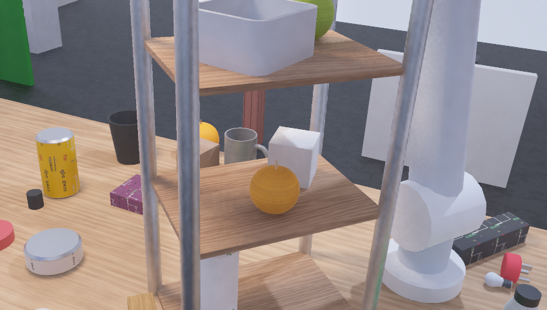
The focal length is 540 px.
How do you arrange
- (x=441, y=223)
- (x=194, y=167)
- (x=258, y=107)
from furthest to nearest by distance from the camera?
1. (x=258, y=107)
2. (x=441, y=223)
3. (x=194, y=167)

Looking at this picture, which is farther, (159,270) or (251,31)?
(159,270)

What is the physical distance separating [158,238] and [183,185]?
0.861ft

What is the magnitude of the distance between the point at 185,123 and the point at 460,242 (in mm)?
588

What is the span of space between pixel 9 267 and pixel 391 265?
1.943 ft

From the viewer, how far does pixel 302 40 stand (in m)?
0.577

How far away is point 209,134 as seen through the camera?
1.166 metres

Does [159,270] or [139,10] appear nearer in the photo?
[139,10]

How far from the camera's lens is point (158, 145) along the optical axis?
1.241 m

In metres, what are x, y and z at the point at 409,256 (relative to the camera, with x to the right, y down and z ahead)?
(0.208, 0.154, 0.819)

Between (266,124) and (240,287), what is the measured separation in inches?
84.09

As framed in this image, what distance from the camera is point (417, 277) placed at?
81.1 cm

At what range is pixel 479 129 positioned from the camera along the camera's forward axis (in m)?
2.358

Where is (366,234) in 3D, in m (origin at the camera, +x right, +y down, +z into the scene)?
(0.167, 0.142, 0.967)

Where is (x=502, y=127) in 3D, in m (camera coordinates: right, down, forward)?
(0.986, -0.118, 2.318)

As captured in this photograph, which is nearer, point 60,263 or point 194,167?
point 194,167

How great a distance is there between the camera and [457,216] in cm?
76.6

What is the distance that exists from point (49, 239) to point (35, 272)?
5.5 cm

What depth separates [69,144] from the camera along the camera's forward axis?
0.982 m

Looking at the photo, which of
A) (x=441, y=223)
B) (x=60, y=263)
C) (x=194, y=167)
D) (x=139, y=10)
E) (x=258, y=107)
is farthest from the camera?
(x=258, y=107)

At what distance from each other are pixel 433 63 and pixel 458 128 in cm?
9.7

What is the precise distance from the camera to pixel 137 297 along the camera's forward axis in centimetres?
71.9

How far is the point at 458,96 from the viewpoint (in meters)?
0.719
